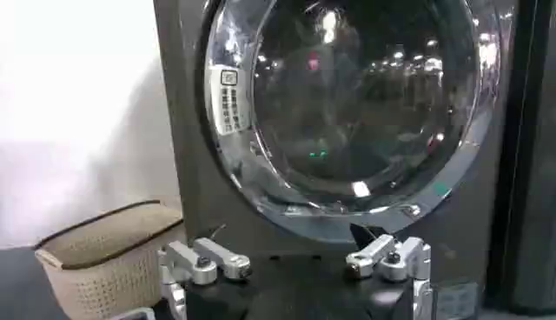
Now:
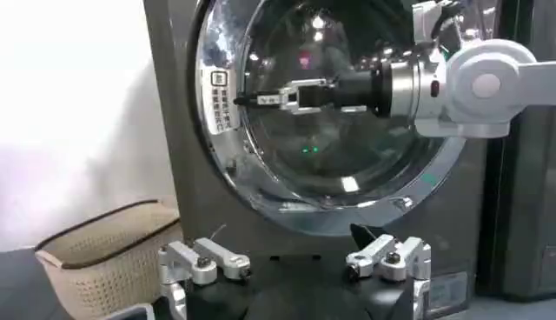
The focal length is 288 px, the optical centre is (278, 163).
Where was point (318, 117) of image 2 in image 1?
[326, 120]
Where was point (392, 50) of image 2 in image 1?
[402, 53]
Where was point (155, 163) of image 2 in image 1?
[158, 163]
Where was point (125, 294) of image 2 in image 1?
[125, 296]
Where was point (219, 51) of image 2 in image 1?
[229, 50]
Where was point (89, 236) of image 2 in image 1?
[90, 236]
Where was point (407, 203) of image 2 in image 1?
[415, 211]
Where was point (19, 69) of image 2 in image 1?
[25, 65]
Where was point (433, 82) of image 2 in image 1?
moved
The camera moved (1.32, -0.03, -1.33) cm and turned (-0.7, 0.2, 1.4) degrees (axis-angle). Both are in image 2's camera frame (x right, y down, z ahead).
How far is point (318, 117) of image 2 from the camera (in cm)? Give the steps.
In image 1: (326, 120)
Lens distortion: small
Corrected for the turn = (326, 120) rotated by (0.7, -0.2, -1.4) degrees = (324, 115)
Shift in x = 324 - 318 = 6 px, too small to triangulate
Depth: about 57.2 cm
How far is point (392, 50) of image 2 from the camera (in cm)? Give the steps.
In image 1: (402, 53)
Lens distortion: small
Corrected for the turn = (402, 53) rotated by (0.7, -0.2, -1.4) degrees = (399, 46)
Shift in x = 399 - 392 = 7 px, too small to triangulate
Depth: about 55.8 cm
